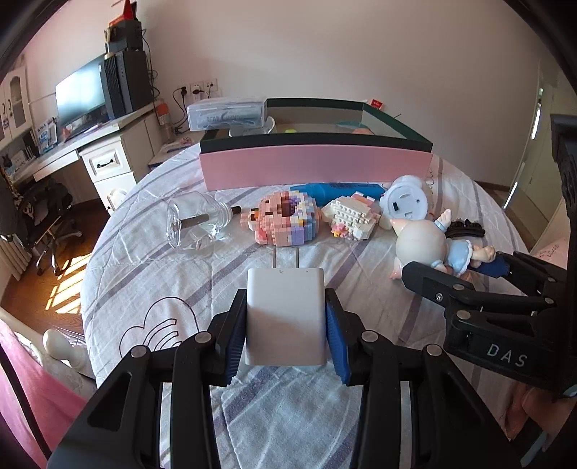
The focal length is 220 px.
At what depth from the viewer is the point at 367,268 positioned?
6.10 inches

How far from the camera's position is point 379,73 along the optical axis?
1.051 meters

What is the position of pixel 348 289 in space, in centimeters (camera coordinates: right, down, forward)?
(4.3, 3.5, 14.2)

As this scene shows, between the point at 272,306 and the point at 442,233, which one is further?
the point at 442,233

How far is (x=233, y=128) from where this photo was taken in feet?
0.752

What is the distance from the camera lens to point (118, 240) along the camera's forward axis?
0.172 m

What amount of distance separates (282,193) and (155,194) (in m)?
0.155

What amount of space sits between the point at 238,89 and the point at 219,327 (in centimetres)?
138.8

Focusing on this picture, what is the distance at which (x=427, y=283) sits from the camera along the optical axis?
106 mm

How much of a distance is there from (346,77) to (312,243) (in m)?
1.406

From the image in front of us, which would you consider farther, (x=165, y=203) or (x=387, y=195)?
(x=165, y=203)

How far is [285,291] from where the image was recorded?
10.6cm

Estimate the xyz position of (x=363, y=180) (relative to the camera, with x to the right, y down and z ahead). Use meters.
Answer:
(0.093, -0.068, 0.244)

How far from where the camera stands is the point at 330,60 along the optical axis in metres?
1.002

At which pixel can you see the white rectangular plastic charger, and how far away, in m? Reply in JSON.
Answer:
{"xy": [285, 314], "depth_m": 0.101}

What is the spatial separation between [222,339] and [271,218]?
10.6 cm

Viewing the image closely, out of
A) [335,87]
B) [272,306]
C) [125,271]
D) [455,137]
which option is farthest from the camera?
[455,137]

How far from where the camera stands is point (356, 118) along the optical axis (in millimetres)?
396
